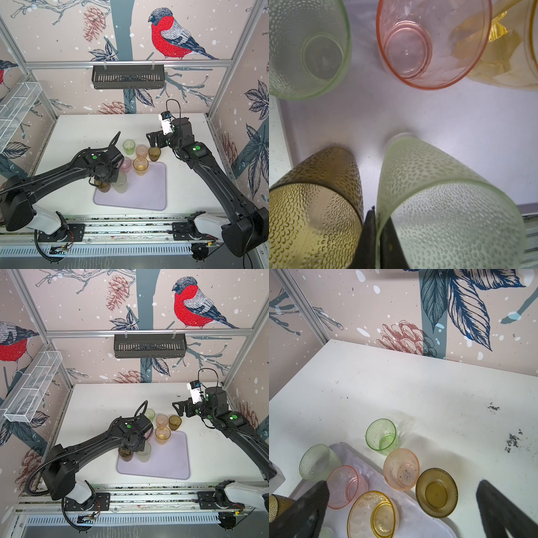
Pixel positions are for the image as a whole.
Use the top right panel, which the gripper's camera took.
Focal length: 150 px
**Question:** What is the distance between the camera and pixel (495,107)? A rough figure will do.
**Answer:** About 8 in.

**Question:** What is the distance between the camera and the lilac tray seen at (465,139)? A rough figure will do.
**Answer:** About 8 in.

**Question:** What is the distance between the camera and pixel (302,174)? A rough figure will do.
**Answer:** About 4 in.

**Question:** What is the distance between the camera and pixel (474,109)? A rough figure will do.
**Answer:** About 8 in.

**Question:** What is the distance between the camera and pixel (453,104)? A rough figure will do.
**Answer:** About 8 in.

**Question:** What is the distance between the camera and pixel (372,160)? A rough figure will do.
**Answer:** About 8 in.

